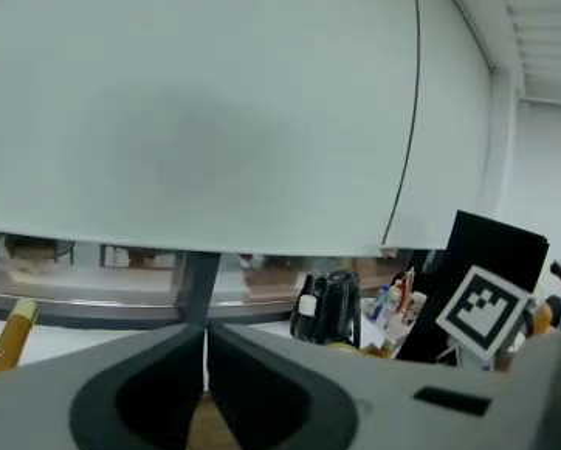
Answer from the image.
In this image, which is closer: the point at (59,110) or the point at (183,281)?
Answer: the point at (59,110)
Between the point at (168,278) and the point at (144,83), which is at greater depth?
Answer: the point at (168,278)
depth of the point at (191,207)
(in cm)
Answer: about 56.4cm
From the camera's point of view, is the point at (158,143) more than 20cm away? Return a boolean.
Answer: true
If I'm looking through this camera, how far away is the point at (344,241) (cm)?
Answer: about 96.2cm
